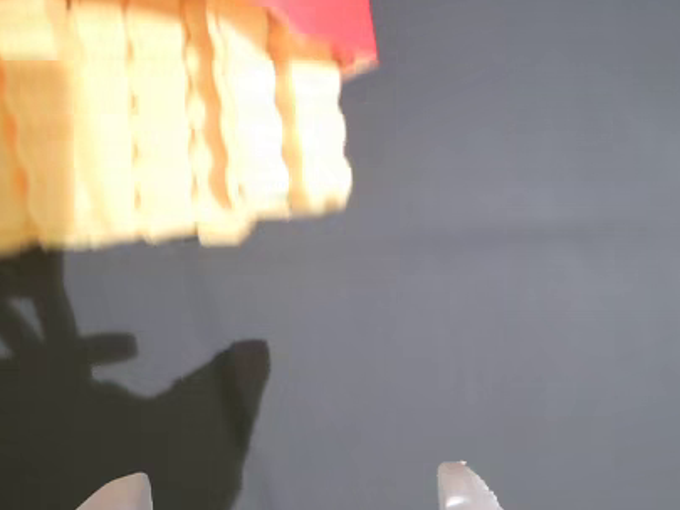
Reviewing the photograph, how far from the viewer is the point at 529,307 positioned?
0.631 ft

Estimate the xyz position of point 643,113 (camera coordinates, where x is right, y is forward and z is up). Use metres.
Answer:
(0.066, 0.191, 0.031)

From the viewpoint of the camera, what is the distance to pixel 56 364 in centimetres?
19.5

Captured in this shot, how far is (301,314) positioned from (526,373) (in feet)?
0.162

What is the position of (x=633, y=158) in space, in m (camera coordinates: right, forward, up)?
(0.063, 0.191, 0.021)

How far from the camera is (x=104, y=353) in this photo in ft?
0.639

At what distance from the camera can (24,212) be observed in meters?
0.144

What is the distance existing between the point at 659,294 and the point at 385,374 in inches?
2.43

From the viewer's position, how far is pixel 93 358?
7.67 inches

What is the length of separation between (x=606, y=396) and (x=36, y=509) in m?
0.134

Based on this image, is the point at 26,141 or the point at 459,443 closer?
the point at 26,141

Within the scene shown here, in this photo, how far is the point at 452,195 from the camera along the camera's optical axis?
0.632ft

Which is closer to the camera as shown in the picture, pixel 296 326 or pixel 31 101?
pixel 31 101

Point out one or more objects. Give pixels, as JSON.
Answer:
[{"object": "fries", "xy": [136, 104]}]

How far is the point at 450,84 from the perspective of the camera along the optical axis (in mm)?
193

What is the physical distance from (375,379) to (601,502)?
0.189 ft

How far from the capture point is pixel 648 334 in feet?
0.628
